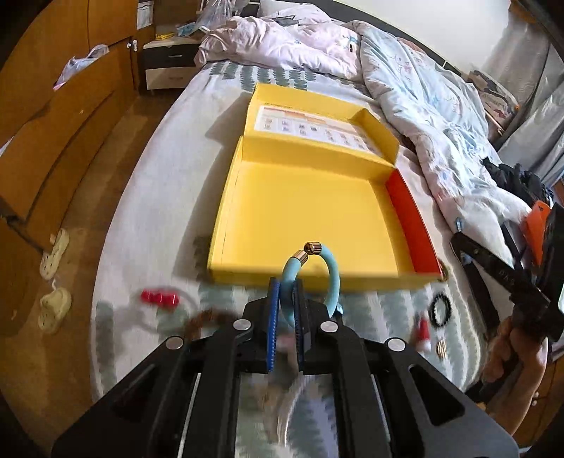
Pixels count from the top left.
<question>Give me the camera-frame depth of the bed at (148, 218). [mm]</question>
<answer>294</answer>
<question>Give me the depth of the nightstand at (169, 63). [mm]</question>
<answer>958</answer>
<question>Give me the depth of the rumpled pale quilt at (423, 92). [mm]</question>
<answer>851</answer>
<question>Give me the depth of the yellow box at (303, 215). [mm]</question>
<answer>347</answer>
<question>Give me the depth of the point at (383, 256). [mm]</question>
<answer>329</answer>
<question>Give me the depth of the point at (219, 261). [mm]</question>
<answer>265</answer>
